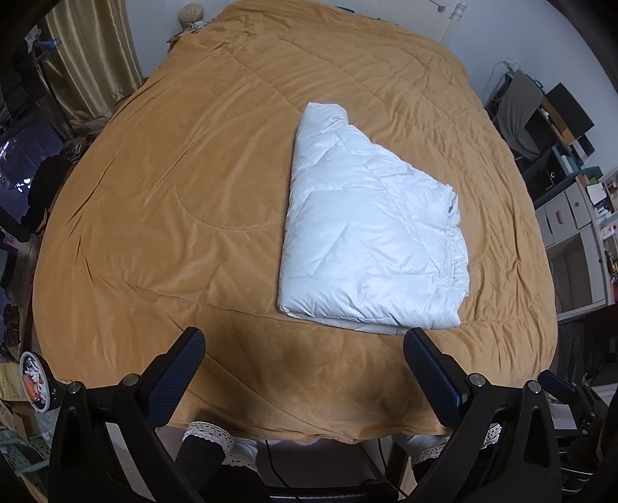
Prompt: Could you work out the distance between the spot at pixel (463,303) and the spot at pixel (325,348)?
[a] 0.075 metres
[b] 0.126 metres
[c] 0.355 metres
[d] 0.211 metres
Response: [c] 0.355 metres

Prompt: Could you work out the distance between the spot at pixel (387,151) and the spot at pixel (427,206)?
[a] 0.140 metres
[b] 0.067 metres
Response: [a] 0.140 metres

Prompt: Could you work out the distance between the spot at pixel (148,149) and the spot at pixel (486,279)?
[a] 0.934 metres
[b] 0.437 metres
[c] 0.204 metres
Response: [a] 0.934 metres

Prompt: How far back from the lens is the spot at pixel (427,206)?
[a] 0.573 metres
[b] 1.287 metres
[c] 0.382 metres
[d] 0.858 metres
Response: [c] 0.382 metres

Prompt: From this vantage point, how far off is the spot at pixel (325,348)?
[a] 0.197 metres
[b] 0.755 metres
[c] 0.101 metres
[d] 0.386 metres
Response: [d] 0.386 metres

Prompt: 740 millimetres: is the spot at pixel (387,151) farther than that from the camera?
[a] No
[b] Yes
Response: [a] No

